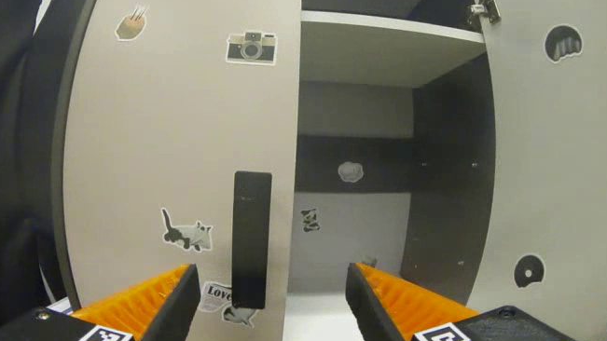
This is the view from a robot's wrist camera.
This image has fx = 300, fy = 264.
Q: How far away does the shelves at (x=390, y=47) sit from the point where this was shot?
A. 69.9 centimeters
B. 34.9 centimeters
C. 281.7 centimeters
D. 140.4 centimeters
A: B
Q: From the camera, how far is the spot at (x=224, y=318)?
A. 27.7 centimeters
B. 46.6 centimeters
C. 78.6 centimeters
A: A
Q: Which one is less deep in the scene, the spot at (x=166, y=337) or the spot at (x=315, y=100)?
A. the spot at (x=166, y=337)
B. the spot at (x=315, y=100)
A: A
Q: Is the spot at (x=274, y=79) less than 40 centimeters away from where the picture was taken?
A. Yes
B. No
A: A
Q: Identify the one closer to the camera: the spot at (x=74, y=305) or the spot at (x=169, y=304).
A. the spot at (x=169, y=304)
B. the spot at (x=74, y=305)
A: A
Q: depth from camera for the spot at (x=103, y=206)
A. 25.9 centimeters
B. 13.3 centimeters
A: A
